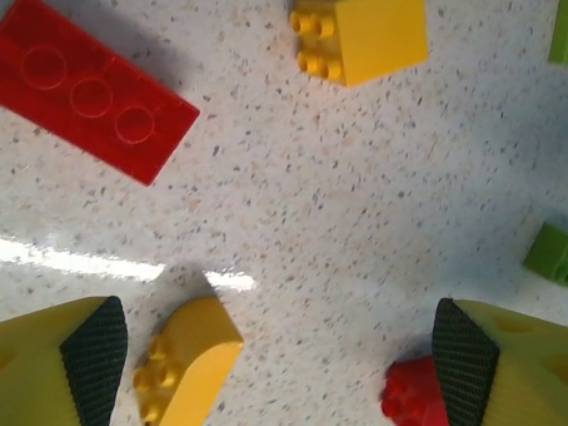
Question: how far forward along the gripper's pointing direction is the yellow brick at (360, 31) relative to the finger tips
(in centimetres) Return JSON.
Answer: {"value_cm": 10.6}

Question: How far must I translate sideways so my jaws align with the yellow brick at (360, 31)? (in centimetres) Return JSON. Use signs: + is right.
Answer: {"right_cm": 2.8}

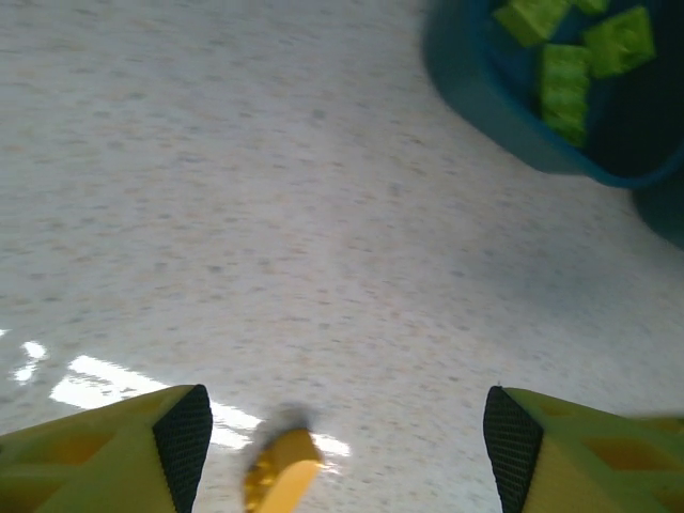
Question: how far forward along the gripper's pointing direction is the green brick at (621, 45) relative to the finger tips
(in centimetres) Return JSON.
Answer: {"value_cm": 23.4}

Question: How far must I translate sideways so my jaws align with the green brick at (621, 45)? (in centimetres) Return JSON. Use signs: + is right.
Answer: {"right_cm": 17.4}

